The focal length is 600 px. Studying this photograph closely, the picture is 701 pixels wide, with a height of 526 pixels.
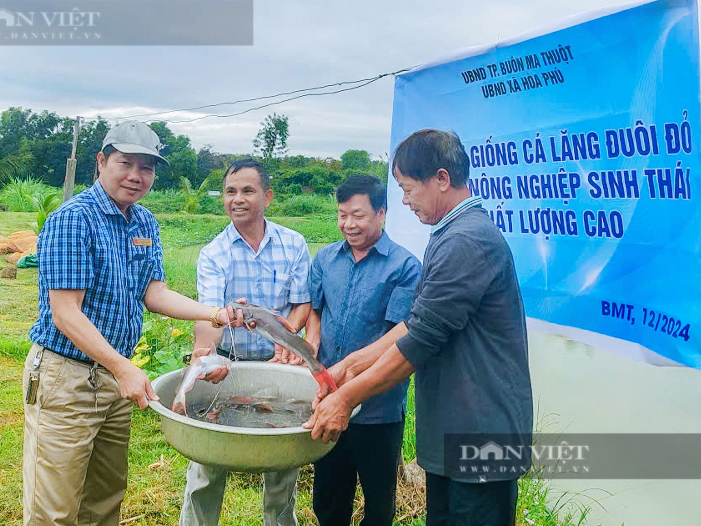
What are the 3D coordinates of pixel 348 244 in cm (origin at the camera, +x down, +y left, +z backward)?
(-9, 1, -285)

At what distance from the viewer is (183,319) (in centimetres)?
270

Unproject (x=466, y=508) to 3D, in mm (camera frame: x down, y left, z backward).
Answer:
(825, -390, -2020)

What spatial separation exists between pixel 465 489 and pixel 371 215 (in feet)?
4.10

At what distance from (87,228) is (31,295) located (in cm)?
804

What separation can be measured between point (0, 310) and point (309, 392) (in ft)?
23.9

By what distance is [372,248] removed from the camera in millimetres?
2772

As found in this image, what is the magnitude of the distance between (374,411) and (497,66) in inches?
74.4

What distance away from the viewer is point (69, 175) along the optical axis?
8.24m

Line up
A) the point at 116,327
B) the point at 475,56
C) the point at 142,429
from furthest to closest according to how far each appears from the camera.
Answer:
the point at 142,429 → the point at 475,56 → the point at 116,327

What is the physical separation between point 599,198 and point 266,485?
200 centimetres

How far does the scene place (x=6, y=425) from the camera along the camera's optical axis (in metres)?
4.55

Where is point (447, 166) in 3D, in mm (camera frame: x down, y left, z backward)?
(-333, -338, -2083)

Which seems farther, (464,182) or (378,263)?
(378,263)

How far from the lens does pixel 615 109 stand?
2.59 metres

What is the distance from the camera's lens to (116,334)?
245 centimetres

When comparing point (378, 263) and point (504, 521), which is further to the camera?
point (378, 263)

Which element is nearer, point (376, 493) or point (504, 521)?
point (504, 521)

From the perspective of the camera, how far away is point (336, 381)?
2414 mm

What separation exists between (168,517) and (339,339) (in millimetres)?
1531

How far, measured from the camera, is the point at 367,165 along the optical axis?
2070cm

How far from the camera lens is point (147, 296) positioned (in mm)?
2808

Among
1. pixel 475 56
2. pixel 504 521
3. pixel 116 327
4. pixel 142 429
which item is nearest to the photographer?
pixel 504 521
